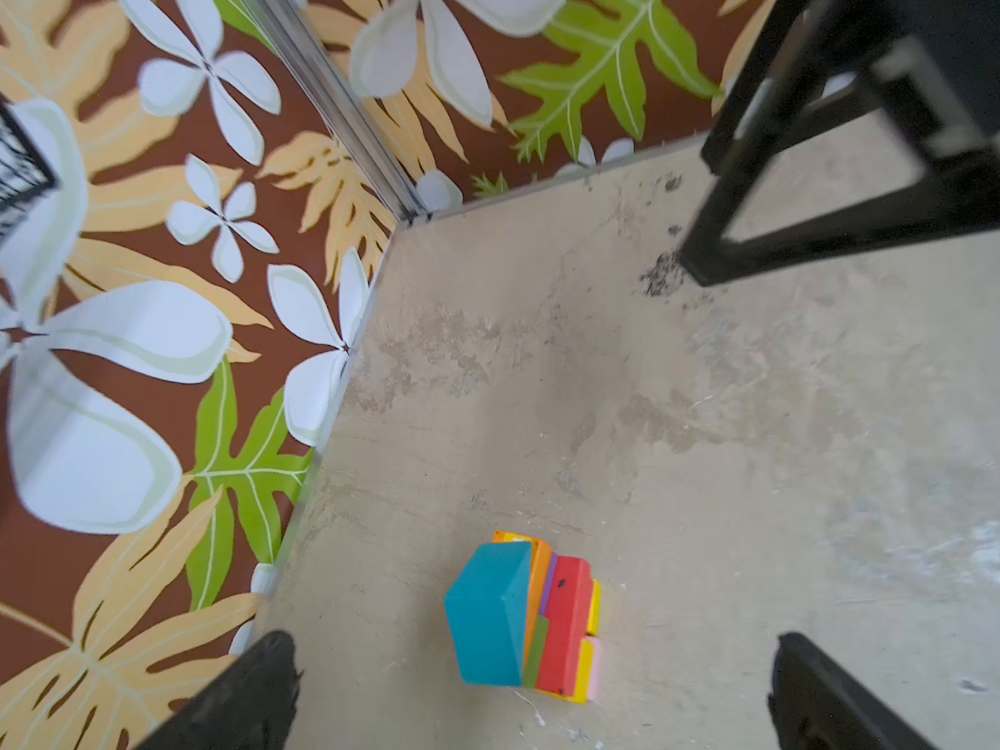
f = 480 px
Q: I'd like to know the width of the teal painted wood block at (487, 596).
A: Looks like 3.6 cm.
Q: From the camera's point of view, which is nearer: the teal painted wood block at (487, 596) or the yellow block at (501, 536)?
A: The teal painted wood block is nearer.
